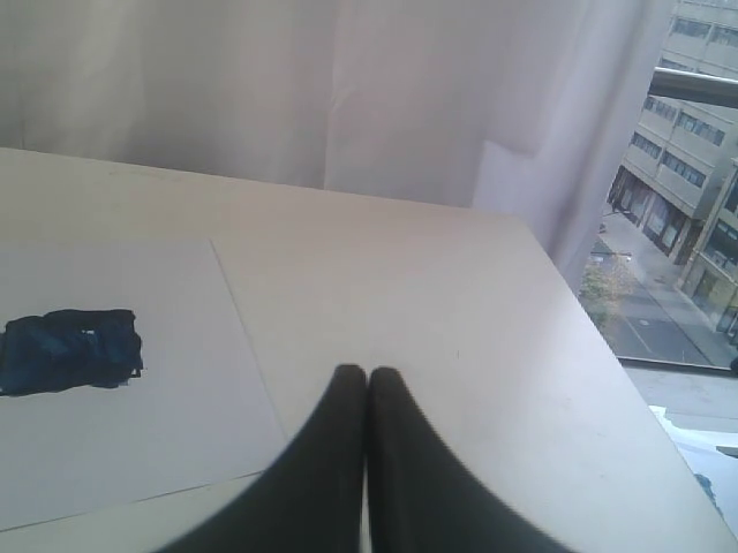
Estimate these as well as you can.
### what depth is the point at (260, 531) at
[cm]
I'd say 5.7 cm.

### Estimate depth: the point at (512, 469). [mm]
380 mm.

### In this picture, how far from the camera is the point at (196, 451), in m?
Looks like 0.355 m.

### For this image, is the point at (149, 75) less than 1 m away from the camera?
yes

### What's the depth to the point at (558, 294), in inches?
Somewhere near 23.8 in.

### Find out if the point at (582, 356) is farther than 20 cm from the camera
yes

